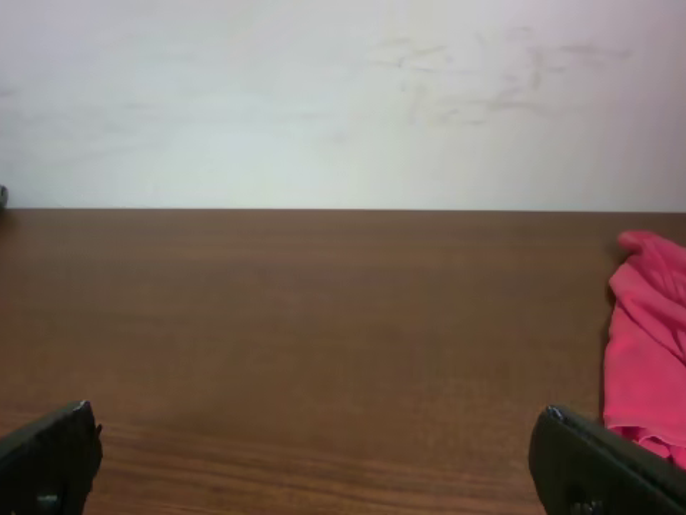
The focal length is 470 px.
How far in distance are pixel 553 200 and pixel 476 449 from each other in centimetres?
41.5

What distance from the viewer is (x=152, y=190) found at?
25.82 inches

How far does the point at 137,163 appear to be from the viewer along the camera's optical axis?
0.639 m

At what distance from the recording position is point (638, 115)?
554 millimetres

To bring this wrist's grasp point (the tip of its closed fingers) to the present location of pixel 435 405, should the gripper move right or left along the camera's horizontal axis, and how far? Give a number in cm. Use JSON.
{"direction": "right", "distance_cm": 6.9}

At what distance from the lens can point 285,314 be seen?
0.426m

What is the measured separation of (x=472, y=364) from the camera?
0.360 m

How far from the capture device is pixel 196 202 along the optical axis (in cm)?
65.8

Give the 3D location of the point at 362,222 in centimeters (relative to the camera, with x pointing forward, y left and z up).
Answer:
(59.7, -2.4, 4.5)

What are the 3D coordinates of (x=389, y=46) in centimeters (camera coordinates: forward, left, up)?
(54.4, -5.4, 24.7)

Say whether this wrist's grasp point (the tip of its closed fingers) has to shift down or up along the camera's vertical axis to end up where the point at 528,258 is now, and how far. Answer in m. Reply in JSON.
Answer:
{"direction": "up", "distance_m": 0.034}

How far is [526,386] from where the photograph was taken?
1.110ft

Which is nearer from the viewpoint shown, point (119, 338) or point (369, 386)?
point (369, 386)

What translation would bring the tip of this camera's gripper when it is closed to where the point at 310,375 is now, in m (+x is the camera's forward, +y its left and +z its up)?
(0.260, 0.019, -0.056)

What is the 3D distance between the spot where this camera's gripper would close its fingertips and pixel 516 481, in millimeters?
229

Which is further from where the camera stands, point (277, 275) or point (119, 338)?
point (277, 275)

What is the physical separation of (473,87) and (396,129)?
0.331 ft

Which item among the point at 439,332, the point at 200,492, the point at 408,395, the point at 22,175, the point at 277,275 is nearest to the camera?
the point at 200,492

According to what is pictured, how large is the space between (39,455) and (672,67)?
25.94 inches

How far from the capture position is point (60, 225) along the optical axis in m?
0.624

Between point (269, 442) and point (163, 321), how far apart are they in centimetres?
18.0

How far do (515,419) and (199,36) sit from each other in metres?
0.533

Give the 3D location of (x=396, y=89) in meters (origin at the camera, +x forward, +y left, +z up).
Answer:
(0.565, -0.064, 0.204)

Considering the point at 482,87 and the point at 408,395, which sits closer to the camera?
the point at 408,395

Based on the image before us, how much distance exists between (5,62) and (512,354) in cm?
70.8

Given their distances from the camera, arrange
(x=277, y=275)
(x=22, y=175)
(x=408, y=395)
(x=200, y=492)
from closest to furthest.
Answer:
(x=200, y=492)
(x=408, y=395)
(x=277, y=275)
(x=22, y=175)

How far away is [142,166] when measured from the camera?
2.102 feet
